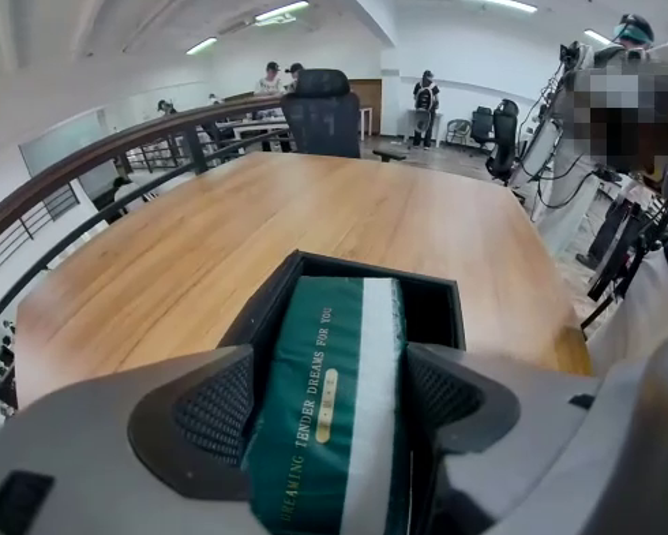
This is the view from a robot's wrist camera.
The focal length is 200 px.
**What's the distance from my viewpoint to the packet @ (322, 433), in centimeters?**
6.7 cm.

**What's the distance from my viewpoint to pixel (453, 257), in centimeters?**
28.5 cm.

**What's the distance from my viewpoint to the container @ (361, 268), in centimeters?**
14.8 cm.

**What's the distance from my viewpoint to pixel (521, 227), in centimeters?**
34.2 cm.

